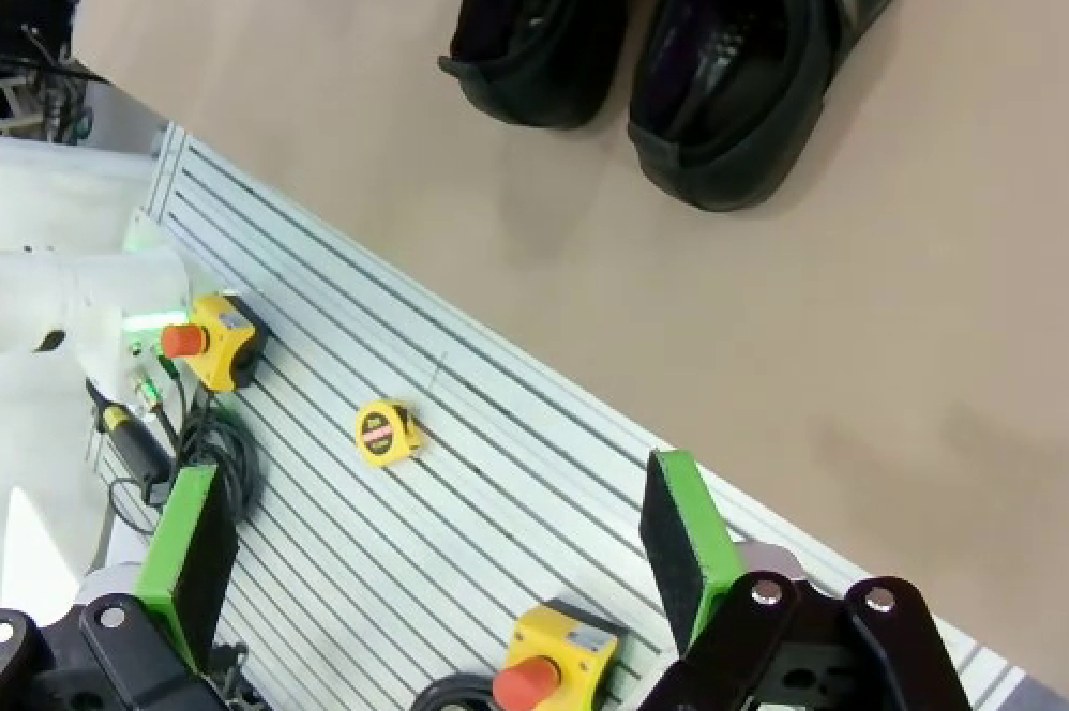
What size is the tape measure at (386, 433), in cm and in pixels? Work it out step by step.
Real span: about 5.8 cm
Edge pixels: (374, 401), (397, 461)
Span in the image = sqrt((397 - 374)^2 + (461 - 401)^2) = 64 px
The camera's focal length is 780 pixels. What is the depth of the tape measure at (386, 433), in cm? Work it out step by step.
Distance = focal length * real span / span in the image = 780 * 5.8 / 64 = 70.7 cm
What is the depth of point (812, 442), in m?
0.35
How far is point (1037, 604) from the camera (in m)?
0.26
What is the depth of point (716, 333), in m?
0.38
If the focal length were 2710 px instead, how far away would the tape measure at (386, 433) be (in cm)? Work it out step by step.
Distance = focal length * real span / span in the image = 2710 * 5.8 / 64 = 245.6 cm
